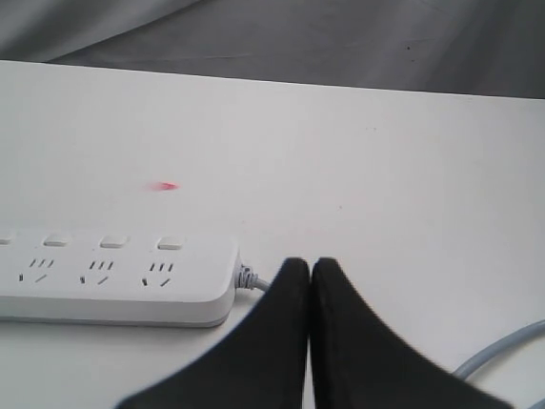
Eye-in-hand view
The arm's lateral step to align the jaws with the strip is 13 cm to the left.
The axial distance from the jaws to the strip is 18 cm.
